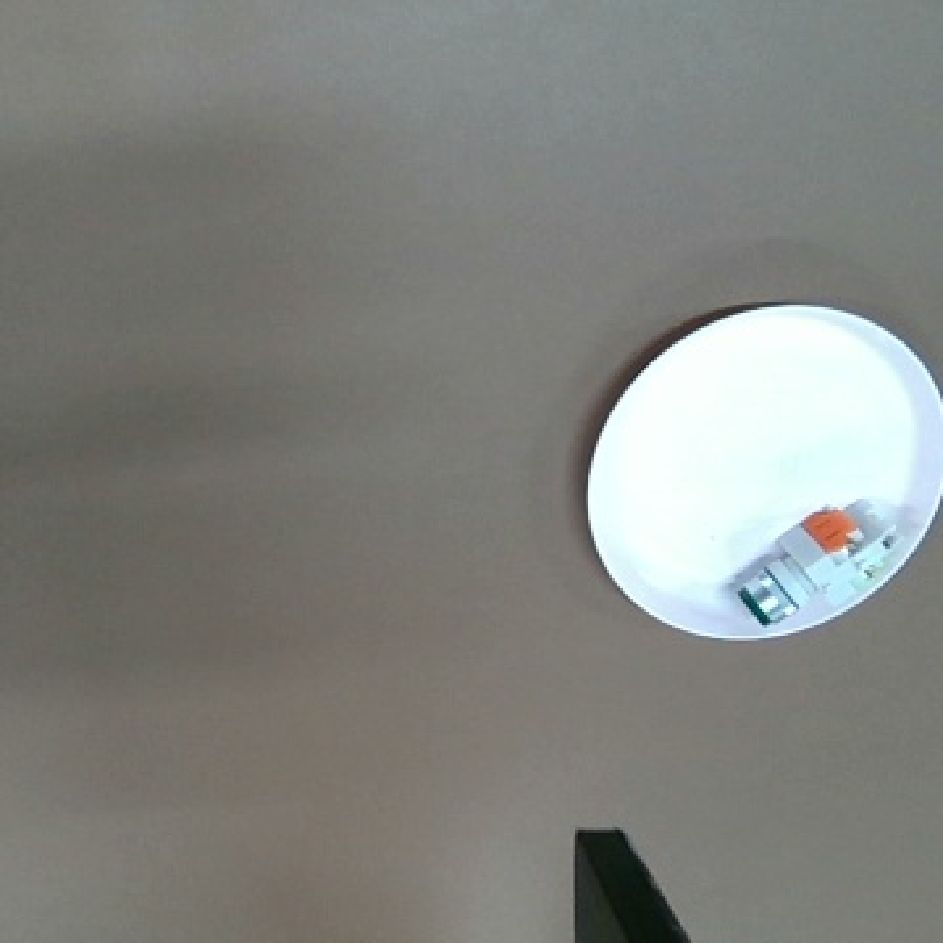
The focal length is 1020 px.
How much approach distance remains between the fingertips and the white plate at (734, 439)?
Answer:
Around 371 millimetres to go.
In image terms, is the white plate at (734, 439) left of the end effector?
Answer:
No
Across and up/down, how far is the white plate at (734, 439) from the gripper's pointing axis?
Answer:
Move the gripper 219 millimetres to the right and 39 millimetres up.
